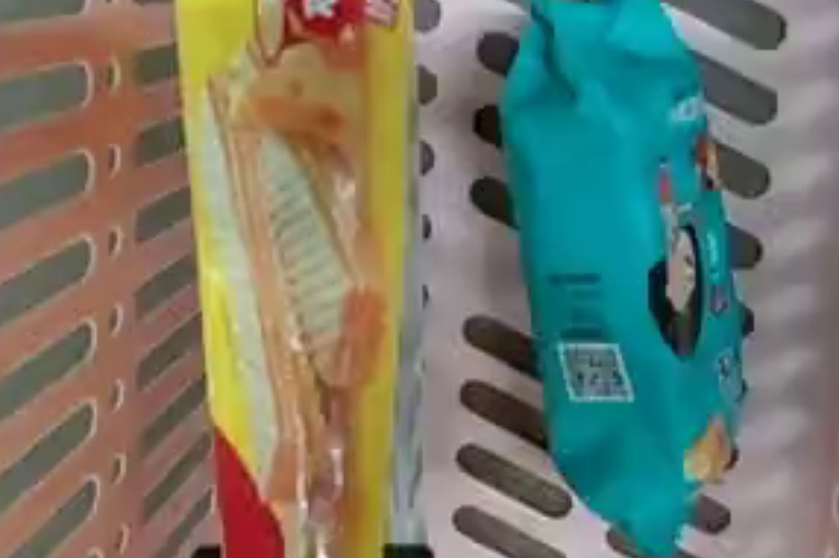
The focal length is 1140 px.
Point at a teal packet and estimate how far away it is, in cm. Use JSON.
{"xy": [635, 309], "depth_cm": 23.9}
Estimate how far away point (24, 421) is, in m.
0.200
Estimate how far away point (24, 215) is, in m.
0.193
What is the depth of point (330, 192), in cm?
12.7
